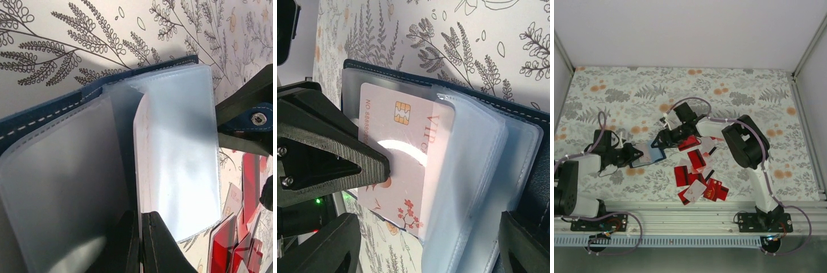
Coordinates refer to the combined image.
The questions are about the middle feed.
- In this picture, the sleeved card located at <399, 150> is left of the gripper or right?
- left
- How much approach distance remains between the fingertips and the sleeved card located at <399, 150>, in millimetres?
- Approx. 48 millimetres.
